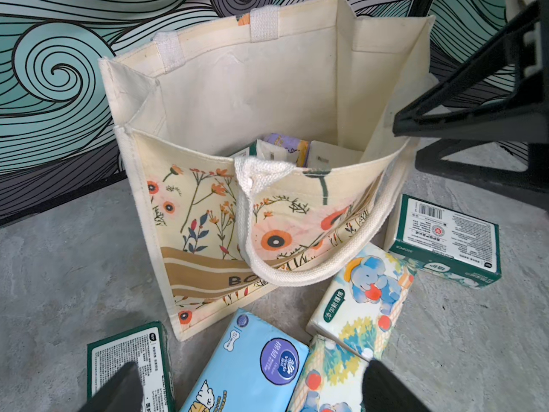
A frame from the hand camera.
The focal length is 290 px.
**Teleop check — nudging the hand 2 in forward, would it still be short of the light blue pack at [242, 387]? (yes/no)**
Yes

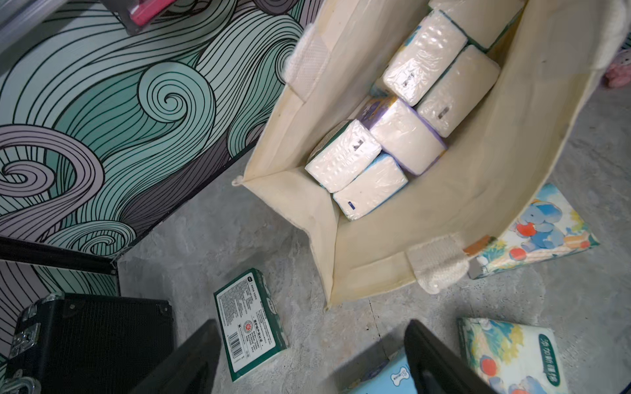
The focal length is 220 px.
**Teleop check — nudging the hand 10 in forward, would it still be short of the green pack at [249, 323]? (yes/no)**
No

